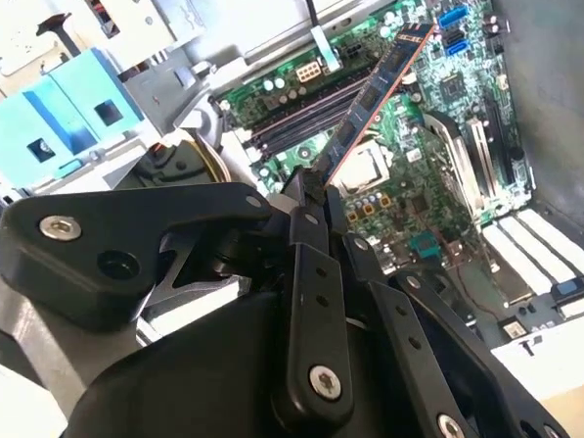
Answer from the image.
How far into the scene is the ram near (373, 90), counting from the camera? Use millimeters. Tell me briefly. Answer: Maybe 152 millimeters.
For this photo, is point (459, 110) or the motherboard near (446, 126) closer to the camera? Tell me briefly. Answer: The motherboard near (446, 126) is the nearer one.
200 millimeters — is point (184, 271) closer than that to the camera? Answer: Yes
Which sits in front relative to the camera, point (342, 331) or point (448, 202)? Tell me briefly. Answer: I'd say point (342, 331).
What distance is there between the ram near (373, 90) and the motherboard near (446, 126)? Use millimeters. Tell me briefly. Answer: About 169 millimeters.
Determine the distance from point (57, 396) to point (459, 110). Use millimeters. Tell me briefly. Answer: Straight line: 374 millimeters.
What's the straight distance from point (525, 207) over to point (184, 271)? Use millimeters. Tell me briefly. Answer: I'd say 417 millimeters.
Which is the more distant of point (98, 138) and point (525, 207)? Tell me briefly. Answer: Probably point (525, 207).
